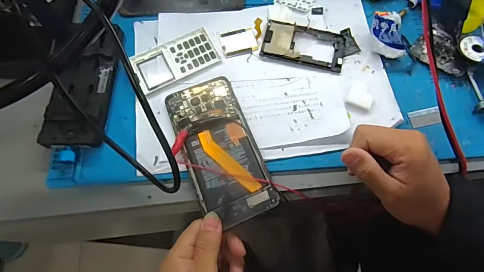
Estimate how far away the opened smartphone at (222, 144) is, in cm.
36.7
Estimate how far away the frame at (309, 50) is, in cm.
43.2
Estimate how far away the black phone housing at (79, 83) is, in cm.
38.9
